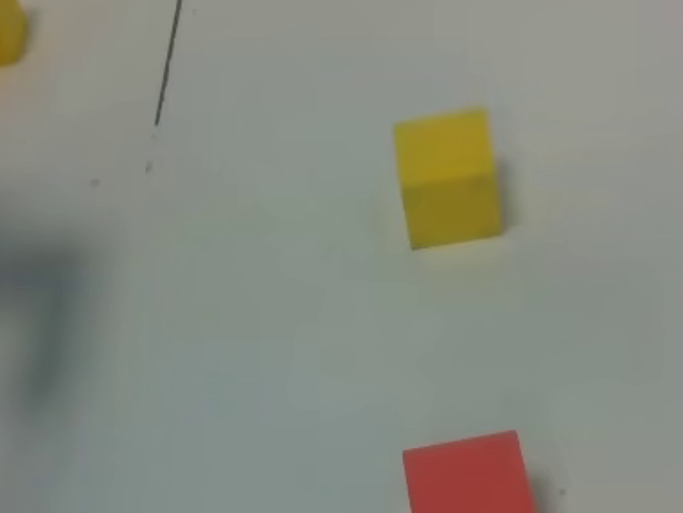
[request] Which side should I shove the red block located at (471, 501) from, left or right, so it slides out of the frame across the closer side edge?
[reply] Left
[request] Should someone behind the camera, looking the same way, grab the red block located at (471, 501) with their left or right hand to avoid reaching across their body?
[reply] Right
